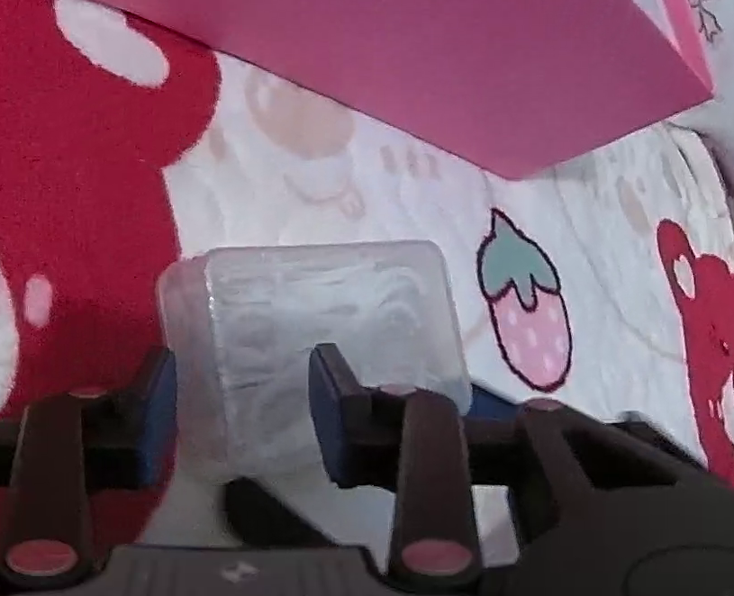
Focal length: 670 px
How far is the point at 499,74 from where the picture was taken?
About 8 inches
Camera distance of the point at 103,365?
About 6 inches
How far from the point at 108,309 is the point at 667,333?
About 12 inches
